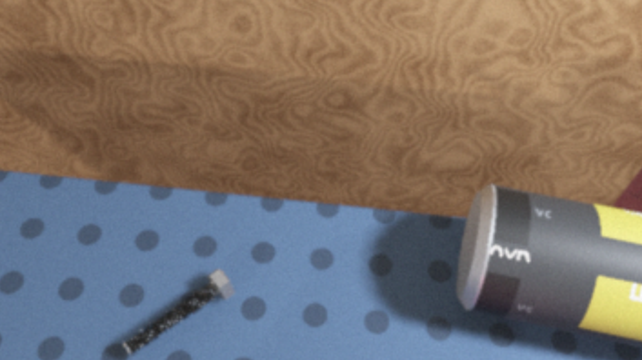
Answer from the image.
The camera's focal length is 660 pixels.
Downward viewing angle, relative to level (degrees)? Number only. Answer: 58
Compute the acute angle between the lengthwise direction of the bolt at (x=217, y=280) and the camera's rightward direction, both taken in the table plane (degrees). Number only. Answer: 39
